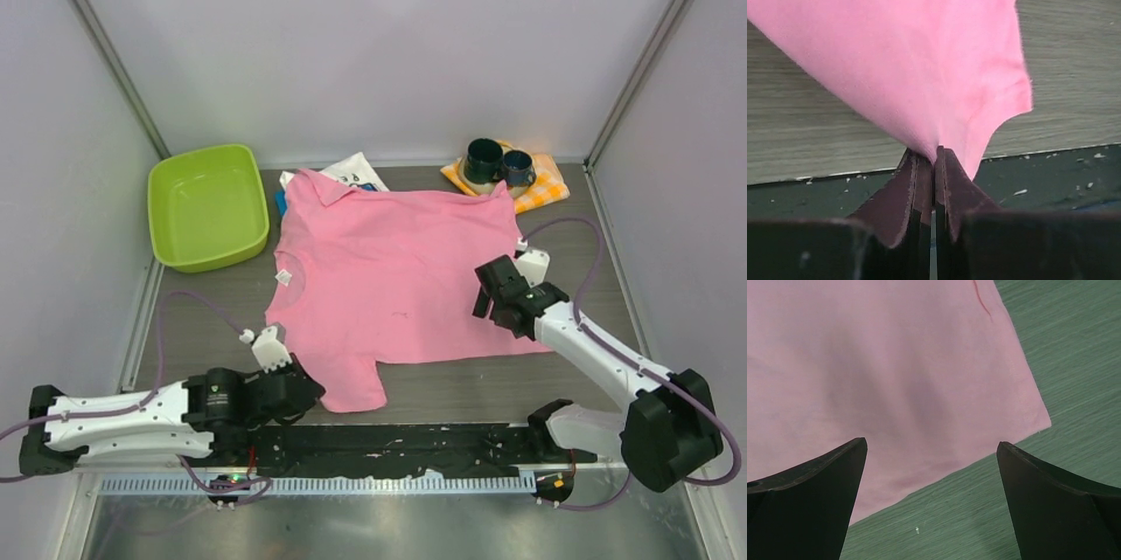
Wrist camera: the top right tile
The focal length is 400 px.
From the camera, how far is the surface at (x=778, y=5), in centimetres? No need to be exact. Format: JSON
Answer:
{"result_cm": 18}
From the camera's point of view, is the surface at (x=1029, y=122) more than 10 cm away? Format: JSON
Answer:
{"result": true}
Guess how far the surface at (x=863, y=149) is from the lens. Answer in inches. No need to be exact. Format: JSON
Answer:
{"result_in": 9}
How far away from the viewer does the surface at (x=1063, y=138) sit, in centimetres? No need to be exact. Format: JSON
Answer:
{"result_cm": 32}
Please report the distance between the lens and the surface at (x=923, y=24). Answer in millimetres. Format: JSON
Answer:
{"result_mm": 213}
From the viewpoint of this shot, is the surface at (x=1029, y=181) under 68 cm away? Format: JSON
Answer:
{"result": true}
